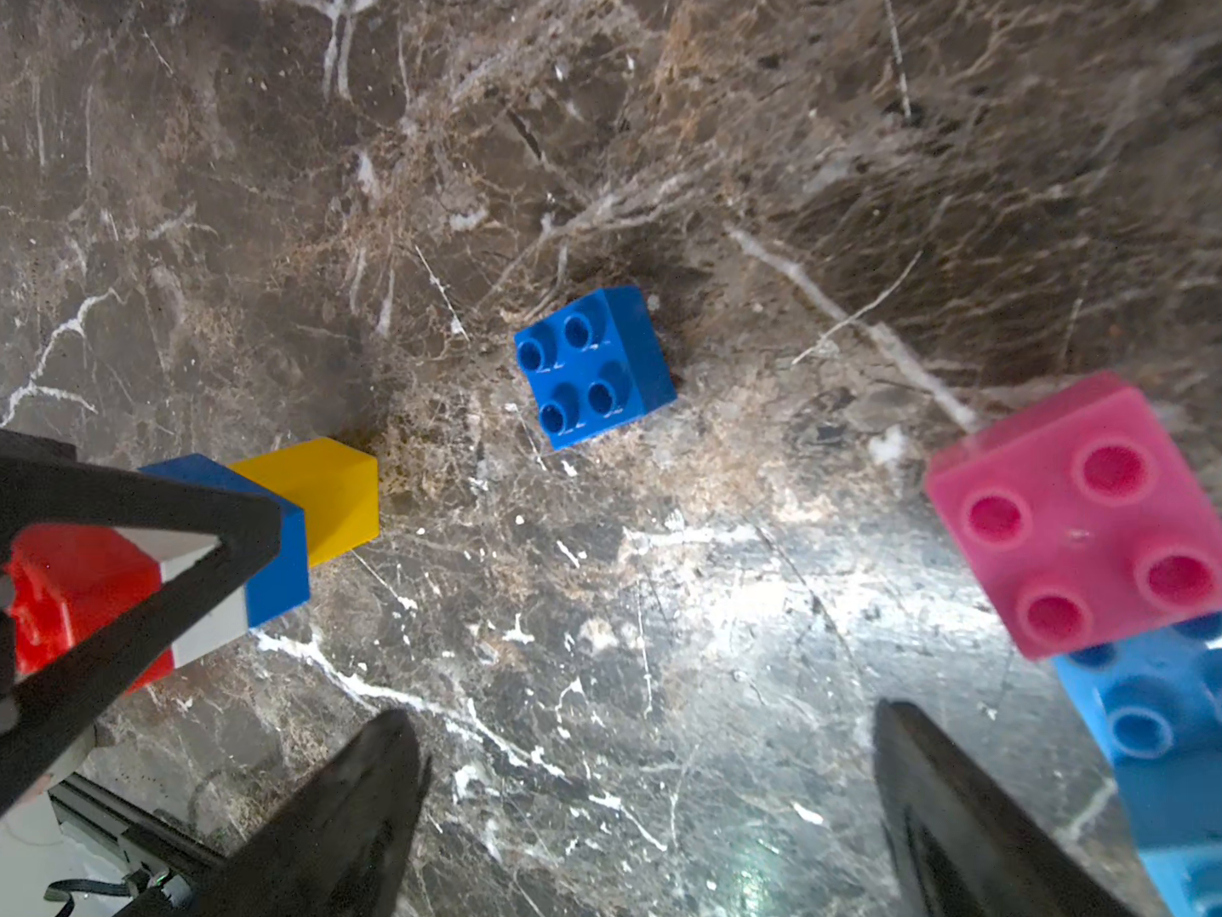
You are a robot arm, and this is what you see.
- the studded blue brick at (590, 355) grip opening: 3.6 centimeters
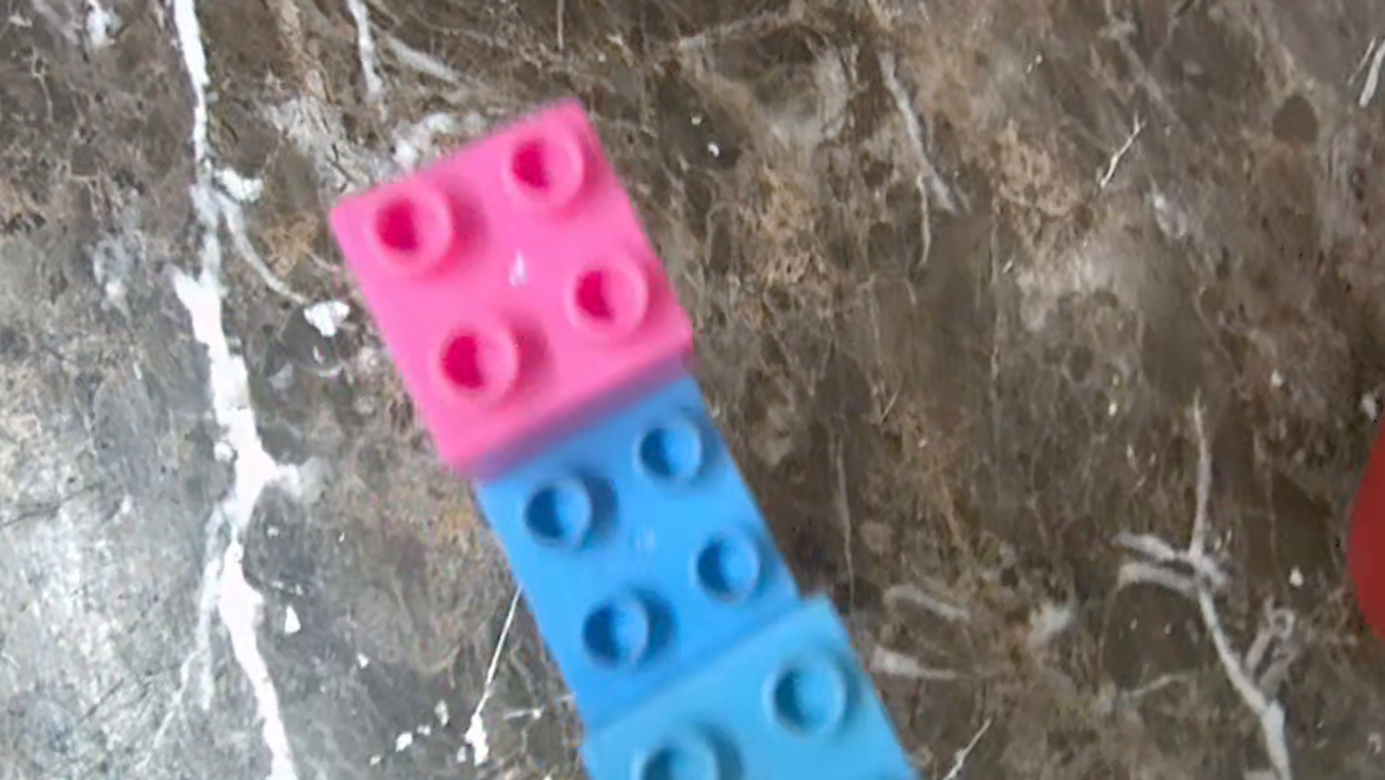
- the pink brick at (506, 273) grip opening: 3.1 centimeters
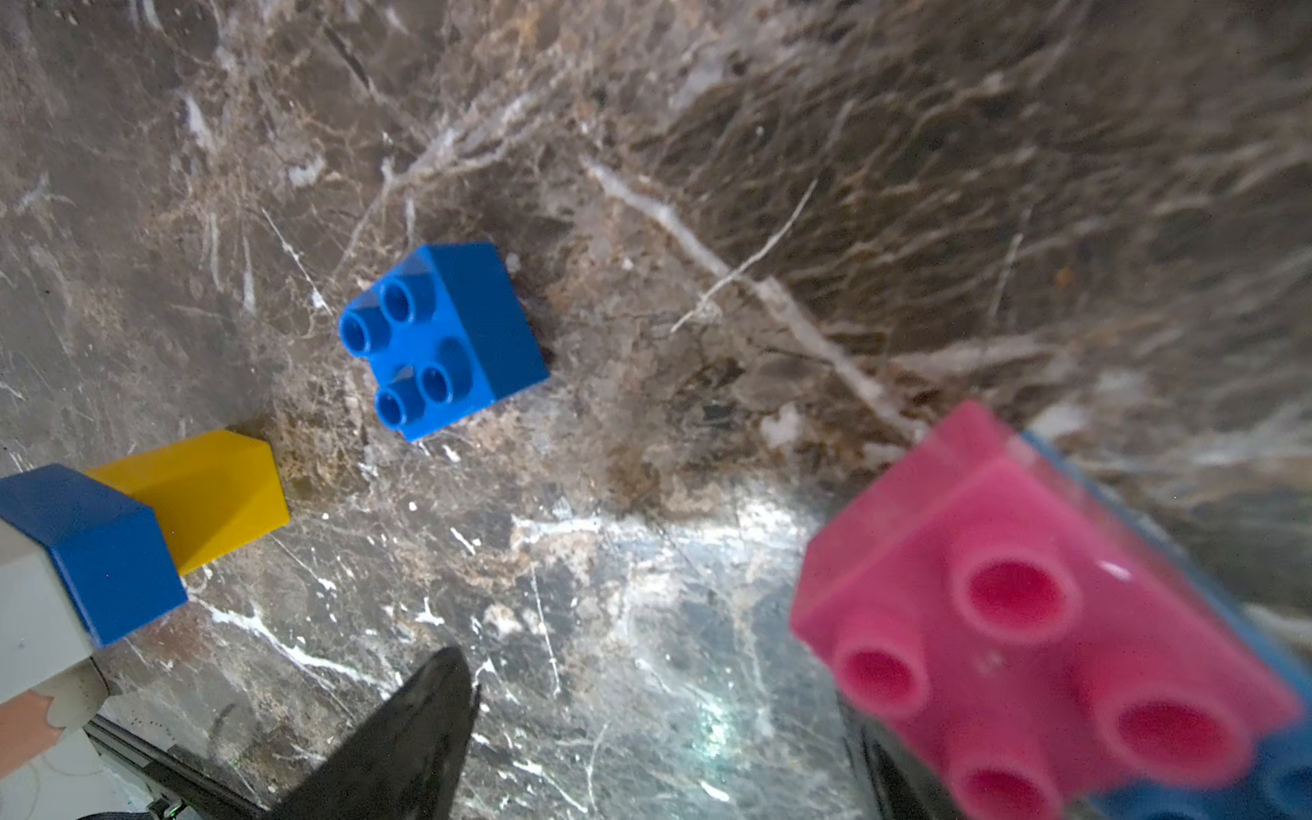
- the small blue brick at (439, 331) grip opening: 3.6 centimeters
